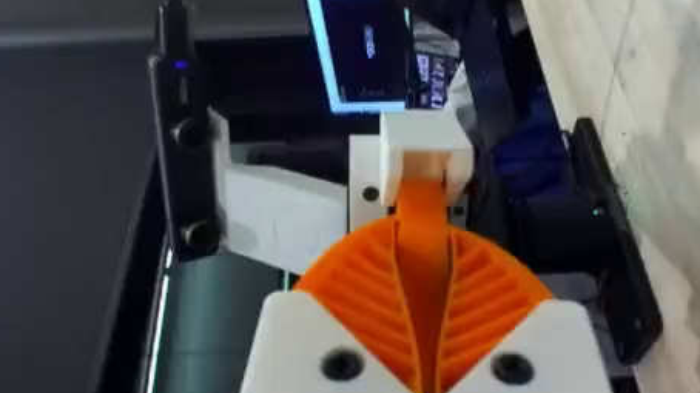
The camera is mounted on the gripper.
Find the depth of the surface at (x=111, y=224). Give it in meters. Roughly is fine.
Around 2.69 m.
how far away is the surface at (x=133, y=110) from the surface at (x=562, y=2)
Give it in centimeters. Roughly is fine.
Around 279 cm.
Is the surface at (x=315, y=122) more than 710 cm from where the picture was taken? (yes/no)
No.
